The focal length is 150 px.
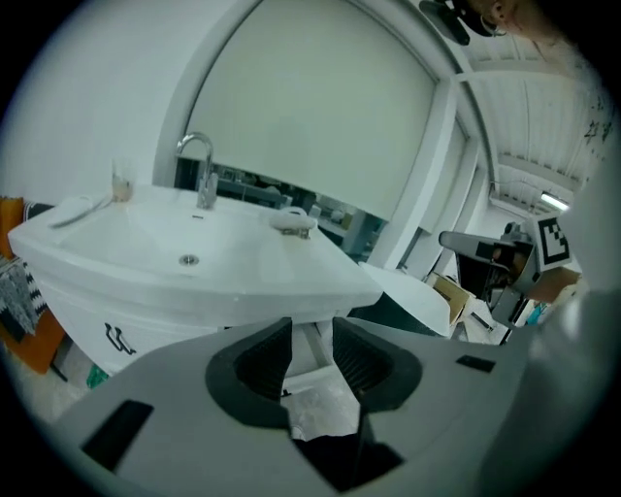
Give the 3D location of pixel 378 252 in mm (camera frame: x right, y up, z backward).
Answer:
(626, -44, -1303)

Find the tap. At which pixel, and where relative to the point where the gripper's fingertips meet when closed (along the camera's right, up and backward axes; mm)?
(206, 191), offset (-375, 250, -314)

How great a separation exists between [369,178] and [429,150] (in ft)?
2.210

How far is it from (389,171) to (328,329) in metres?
1.152

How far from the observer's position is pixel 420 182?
995 mm

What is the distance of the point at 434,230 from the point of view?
1.694 metres

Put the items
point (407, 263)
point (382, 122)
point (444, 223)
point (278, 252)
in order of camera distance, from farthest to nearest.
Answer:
point (407, 263)
point (444, 223)
point (382, 122)
point (278, 252)

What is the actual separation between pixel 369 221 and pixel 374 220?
6.5 centimetres

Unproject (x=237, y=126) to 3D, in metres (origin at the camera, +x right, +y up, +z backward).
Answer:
(-0.365, 0.593, -0.545)

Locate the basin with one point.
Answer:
(194, 273)

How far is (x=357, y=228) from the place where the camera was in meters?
1.591

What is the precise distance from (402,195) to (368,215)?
43.6cm

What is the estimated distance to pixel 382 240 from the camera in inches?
50.26

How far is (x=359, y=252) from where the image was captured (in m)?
1.733

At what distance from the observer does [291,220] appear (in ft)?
1.823

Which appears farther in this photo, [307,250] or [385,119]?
[385,119]

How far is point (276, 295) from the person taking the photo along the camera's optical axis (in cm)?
22.2

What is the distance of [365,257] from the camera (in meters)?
1.652

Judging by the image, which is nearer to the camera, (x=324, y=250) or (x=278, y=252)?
(x=278, y=252)
